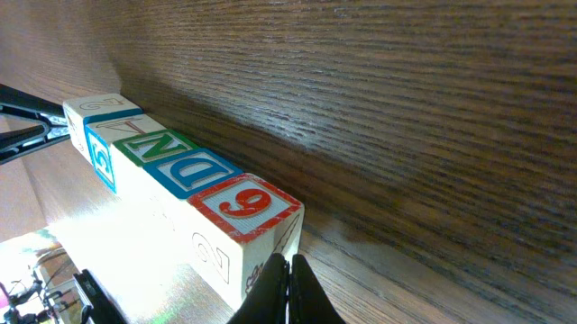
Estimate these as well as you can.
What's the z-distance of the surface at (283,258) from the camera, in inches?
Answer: 3.4
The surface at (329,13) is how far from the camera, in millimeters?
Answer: 76
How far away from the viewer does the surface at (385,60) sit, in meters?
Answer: 0.070
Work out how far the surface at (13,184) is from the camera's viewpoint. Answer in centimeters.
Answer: 68.2
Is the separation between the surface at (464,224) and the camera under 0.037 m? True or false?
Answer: false
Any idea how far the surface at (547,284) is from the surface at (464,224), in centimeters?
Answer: 1.8
